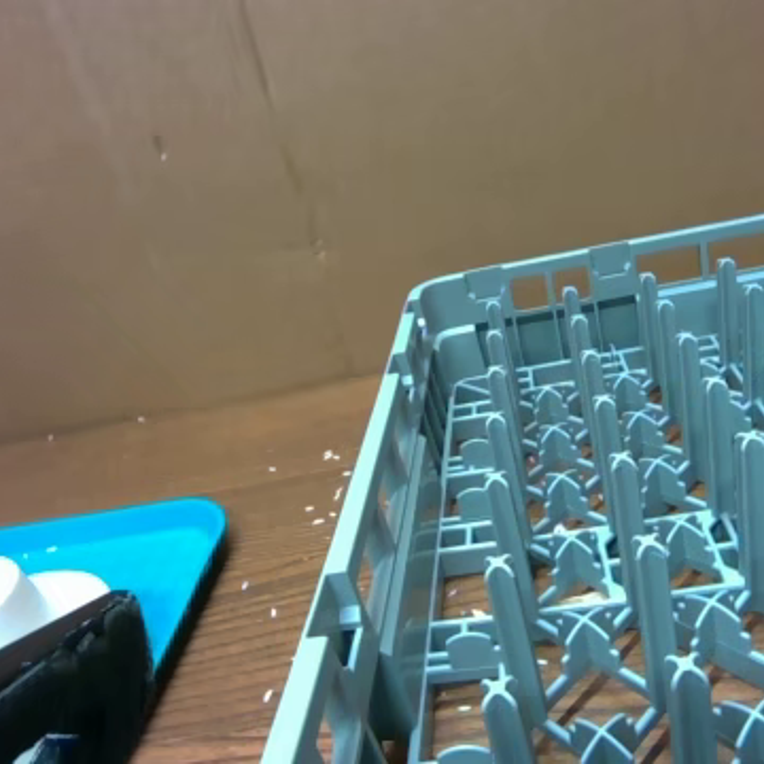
Operator: How far must I push the gripper forward so the fingertips line up with the teal tray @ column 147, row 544 in centimeters? Round it.
Robot: 30 centimeters
Operator: How far do I shift left or right to line up with the teal tray in centimeters? Round it.
Robot: 22 centimeters left
